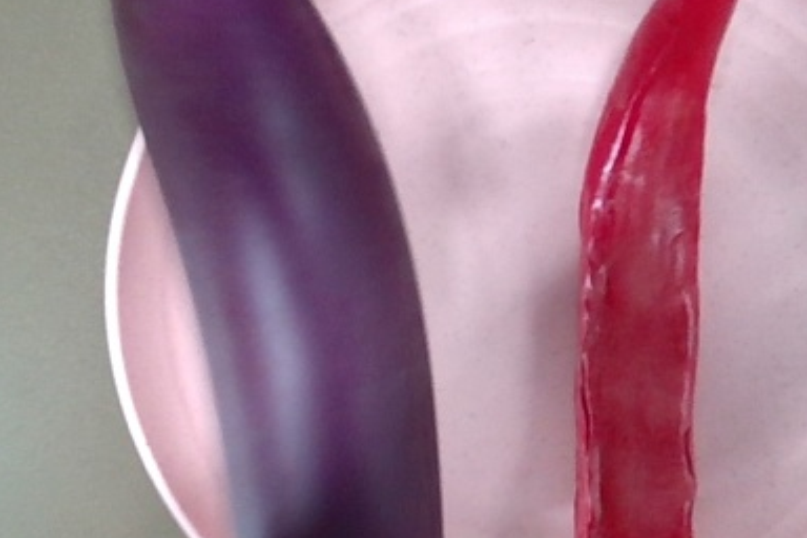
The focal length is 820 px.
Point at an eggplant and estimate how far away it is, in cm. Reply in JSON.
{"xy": [276, 183], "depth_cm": 13.8}
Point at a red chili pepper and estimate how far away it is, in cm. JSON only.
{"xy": [644, 169], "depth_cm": 16.0}
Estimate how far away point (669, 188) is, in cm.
16.0
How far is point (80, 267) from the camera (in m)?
0.213
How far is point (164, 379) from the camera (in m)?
0.200
